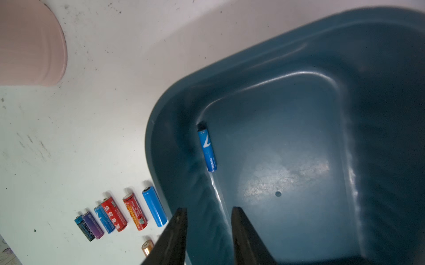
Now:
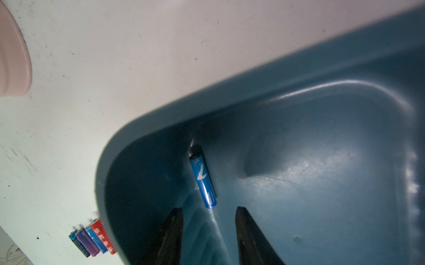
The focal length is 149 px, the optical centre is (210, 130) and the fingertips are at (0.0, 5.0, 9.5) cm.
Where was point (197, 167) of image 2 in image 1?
[203, 137]
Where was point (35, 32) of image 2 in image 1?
[77, 34]
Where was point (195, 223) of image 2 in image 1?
[200, 186]
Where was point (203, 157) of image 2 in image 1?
[207, 130]
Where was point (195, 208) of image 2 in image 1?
[200, 173]
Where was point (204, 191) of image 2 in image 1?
[208, 157]
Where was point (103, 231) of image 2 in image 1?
[113, 208]
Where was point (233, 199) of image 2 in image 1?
[229, 164]
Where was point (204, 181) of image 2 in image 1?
[208, 148]
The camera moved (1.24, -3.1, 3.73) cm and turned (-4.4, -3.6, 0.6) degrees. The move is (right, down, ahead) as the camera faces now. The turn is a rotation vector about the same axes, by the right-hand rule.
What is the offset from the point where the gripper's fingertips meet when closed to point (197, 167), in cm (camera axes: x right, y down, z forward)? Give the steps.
Same point in image 1: (203, 137)
Lens distortion: small
With the camera's turn undone = (203, 137) rotated by (4.4, 3.6, -0.6) degrees = (212, 126)
Disparity in y = 126 - 167 = -41 px
Pixels from centre = 126 - 130 = -4 px
Depth = (focal length * move down - pixels from centre * move ahead) / disparity = (149 * (-3.1) - (-4) * 3.73) / (-41) = (-461.9 - (-14.92)) / (-41) = -446.98 / (-41) = 10.9 cm
Right of the camera ≈ -1.0 cm
Down from the camera ≈ 2.5 cm
From the fingertips = (right, down, depth) - fingertips = (-1.0, 2.5, 10.9) - (0.0, 5.0, 9.5) = (-1.0, -2.5, 1.4) cm
Is that point where the fingertips would close? no
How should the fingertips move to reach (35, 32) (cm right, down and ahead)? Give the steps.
Same point in image 1: (77, 34)
Lens distortion: small
With the camera's turn undone = (77, 34) rotated by (4.4, 3.6, -0.6) degrees = (86, 24)
Disparity in x = 86 - 35 = 51 px
Pixels from centre = 86 - 210 = -124 px
Depth = (focal length * move right - pixels from centre * move ahead) / disparity = (149 * 1.24 - (-124) * 3.73) / 51 = (184.76 - (-462.52)) / 51 = 647.28 / 51 = 12.7 cm
Right of the camera ≈ -15.0 cm
Down from the camera ≈ -7.9 cm
From the fingertips = (right, down, depth) - fingertips = (-15.0, -7.9, 12.7) - (0.0, 5.0, 9.5) = (-15.0, -12.9, 3.2) cm
Is that point where the fingertips would close? no
